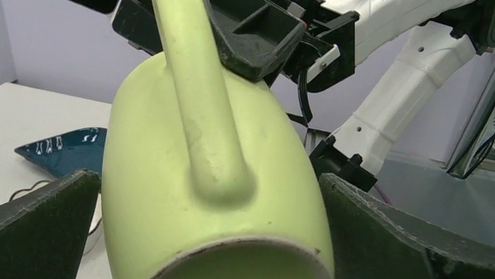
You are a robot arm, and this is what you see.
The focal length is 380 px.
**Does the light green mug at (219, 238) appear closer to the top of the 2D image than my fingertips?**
No.

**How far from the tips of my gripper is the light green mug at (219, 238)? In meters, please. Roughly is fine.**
Something like 0.06 meters.

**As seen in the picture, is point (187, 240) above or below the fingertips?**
In the picture, point (187, 240) is below the fingertips.

